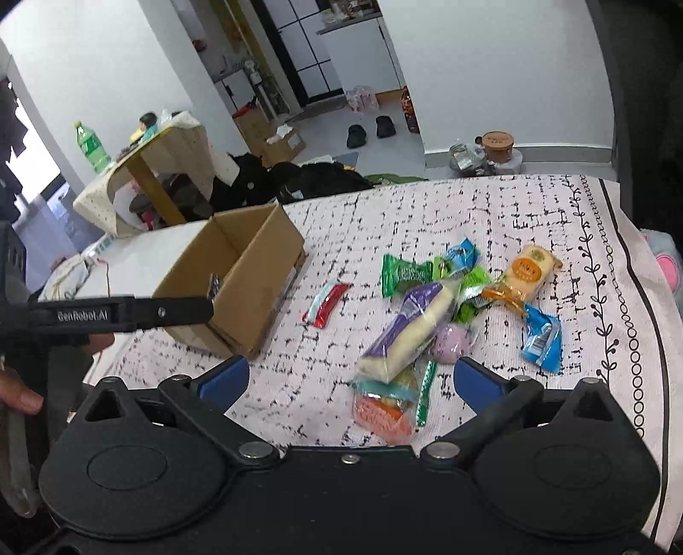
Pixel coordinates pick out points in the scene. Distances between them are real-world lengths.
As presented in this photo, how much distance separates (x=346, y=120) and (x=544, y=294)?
2.382 meters

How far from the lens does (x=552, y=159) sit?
3.802 feet

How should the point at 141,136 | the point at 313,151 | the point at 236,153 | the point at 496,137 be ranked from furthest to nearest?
the point at 313,151 > the point at 236,153 > the point at 496,137 > the point at 141,136

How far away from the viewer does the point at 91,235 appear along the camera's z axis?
2.013m

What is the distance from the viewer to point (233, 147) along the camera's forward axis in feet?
5.871

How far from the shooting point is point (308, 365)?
360 mm

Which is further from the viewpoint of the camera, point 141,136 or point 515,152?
point 515,152

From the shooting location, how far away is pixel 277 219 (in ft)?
1.431

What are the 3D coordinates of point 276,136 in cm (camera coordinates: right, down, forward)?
(-51.5, -100.4, 200.9)

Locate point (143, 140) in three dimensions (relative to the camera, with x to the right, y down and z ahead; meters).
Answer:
(-0.695, -0.472, 0.825)

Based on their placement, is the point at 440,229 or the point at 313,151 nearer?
the point at 440,229

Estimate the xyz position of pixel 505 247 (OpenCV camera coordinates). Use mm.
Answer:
(179, -40, 340)

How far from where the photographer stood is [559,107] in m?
0.982

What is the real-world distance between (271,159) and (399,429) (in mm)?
2074

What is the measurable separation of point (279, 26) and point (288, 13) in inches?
7.14

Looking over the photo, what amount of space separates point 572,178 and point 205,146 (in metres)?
1.149

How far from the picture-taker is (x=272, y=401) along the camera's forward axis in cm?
33.4

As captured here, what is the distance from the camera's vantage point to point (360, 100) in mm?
2198

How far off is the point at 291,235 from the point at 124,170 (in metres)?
1.128

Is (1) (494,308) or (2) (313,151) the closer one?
(1) (494,308)

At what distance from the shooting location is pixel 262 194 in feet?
5.152

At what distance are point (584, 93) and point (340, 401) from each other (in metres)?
1.446

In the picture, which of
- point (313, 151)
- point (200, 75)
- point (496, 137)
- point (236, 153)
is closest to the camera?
point (496, 137)
